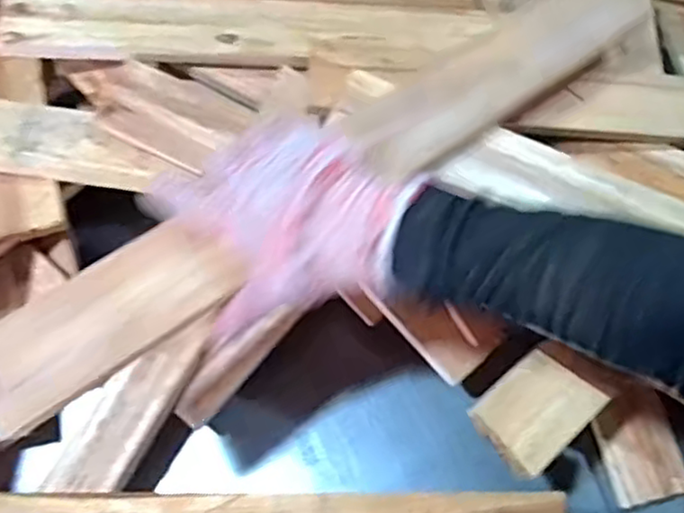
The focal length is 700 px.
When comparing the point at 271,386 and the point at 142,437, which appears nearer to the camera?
the point at 142,437

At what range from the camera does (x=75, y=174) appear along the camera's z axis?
1.794ft

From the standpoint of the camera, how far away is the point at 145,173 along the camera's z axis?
54.6 cm

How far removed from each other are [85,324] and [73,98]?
28.3 cm

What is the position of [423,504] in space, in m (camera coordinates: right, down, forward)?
(0.051, 0.154, 0.431)

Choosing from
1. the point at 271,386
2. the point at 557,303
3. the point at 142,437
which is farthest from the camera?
the point at 271,386

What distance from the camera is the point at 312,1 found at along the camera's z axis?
0.582 metres

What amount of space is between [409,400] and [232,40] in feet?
1.113

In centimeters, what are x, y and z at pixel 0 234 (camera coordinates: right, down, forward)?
(-25.5, -1.7, 53.1)

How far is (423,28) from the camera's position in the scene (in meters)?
0.587

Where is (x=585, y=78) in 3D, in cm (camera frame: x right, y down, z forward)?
(20.8, -15.2, 58.5)

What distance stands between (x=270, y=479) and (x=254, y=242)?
29.2cm

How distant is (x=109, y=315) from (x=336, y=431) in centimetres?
27.3

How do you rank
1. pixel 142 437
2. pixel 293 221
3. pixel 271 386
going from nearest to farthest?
pixel 293 221 → pixel 142 437 → pixel 271 386

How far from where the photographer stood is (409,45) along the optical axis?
1.911 ft

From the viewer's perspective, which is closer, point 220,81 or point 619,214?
point 619,214

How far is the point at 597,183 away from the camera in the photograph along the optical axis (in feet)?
1.652

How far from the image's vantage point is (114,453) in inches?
21.96

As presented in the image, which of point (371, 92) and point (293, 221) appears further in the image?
point (371, 92)

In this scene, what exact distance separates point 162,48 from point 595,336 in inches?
16.04

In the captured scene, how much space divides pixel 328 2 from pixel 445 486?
16.36 inches

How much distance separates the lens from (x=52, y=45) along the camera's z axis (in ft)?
1.819

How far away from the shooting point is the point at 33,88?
1.956 ft
